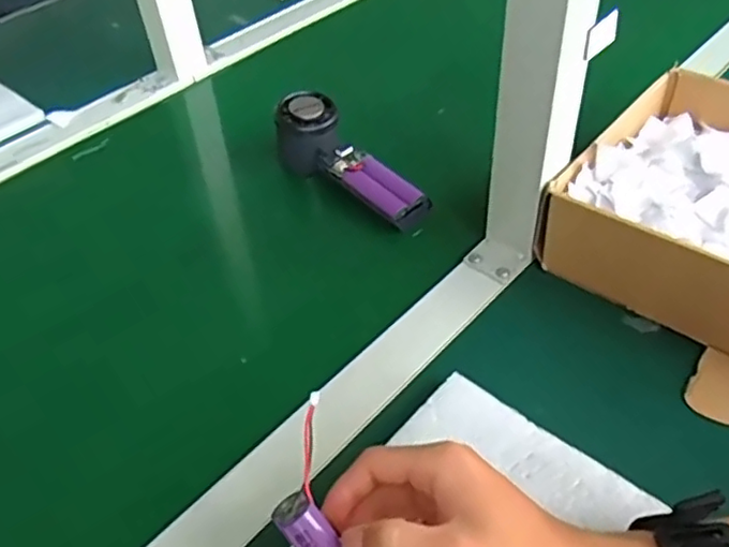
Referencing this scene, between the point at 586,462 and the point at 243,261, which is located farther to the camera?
the point at 243,261

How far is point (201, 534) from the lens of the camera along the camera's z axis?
14.73 inches

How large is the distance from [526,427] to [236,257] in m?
0.53

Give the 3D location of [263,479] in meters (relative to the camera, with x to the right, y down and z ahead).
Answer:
(-0.059, 0.120, 0.391)

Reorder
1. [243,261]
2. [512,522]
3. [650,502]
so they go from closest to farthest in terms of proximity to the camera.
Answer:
[512,522]
[650,502]
[243,261]

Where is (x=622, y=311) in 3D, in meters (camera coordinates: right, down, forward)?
(0.180, 0.027, 0.467)

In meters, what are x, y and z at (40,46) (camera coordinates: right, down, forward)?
(-0.426, -0.298, 0.880)

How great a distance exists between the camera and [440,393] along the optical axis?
0.41 meters

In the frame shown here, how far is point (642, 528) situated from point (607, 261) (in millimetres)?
189

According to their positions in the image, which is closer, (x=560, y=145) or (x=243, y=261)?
(x=560, y=145)

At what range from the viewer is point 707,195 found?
17.28 inches

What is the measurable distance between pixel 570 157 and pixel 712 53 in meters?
0.85

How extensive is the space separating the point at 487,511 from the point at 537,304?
213 millimetres

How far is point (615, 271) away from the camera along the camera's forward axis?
0.45 meters

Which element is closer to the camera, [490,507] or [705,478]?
[490,507]

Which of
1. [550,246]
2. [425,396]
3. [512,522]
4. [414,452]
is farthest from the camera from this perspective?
[550,246]

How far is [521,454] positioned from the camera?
38.5 centimetres

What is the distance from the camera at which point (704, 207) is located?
436mm

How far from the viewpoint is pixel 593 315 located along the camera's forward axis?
46.5 cm

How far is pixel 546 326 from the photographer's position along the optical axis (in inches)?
18.05

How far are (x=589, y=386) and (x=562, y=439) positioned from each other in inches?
1.92

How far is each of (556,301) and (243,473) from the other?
0.801 feet

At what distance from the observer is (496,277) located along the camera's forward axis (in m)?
0.49
